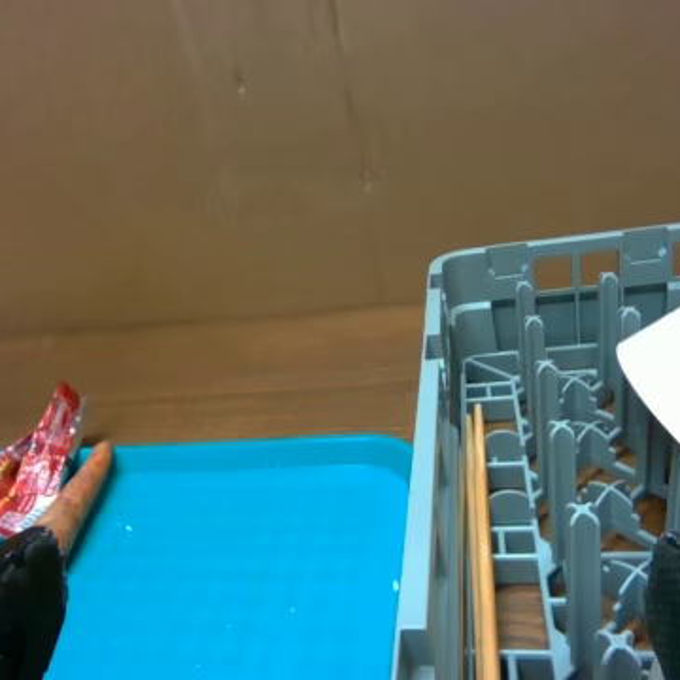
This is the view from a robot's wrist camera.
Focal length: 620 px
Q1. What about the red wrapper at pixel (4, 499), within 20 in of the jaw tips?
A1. Yep.

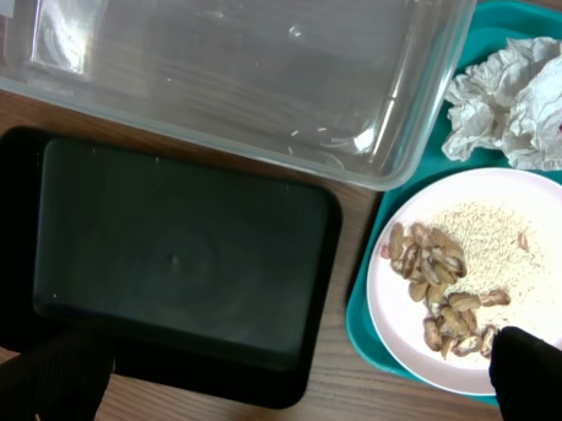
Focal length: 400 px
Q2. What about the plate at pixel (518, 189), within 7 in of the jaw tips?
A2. Nope.

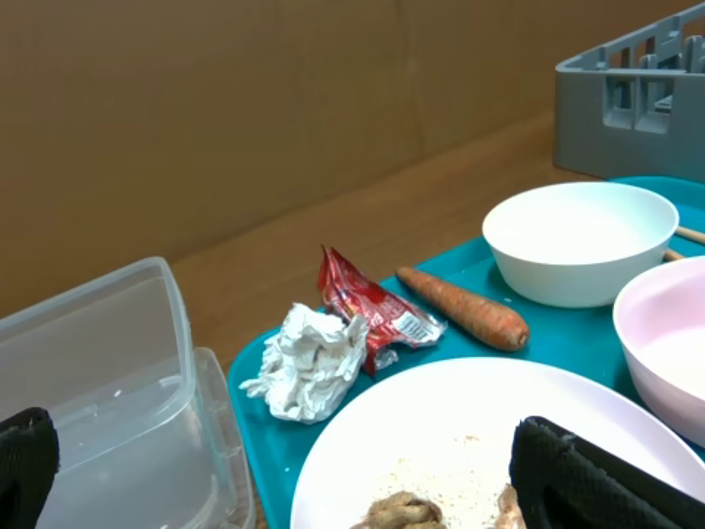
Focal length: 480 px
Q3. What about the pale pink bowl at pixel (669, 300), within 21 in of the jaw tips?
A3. Yep.

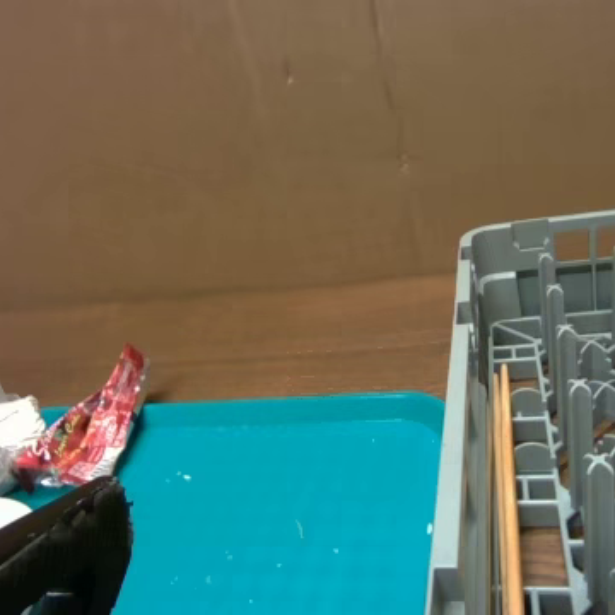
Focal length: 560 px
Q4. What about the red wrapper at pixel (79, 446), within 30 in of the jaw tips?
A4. Yep.

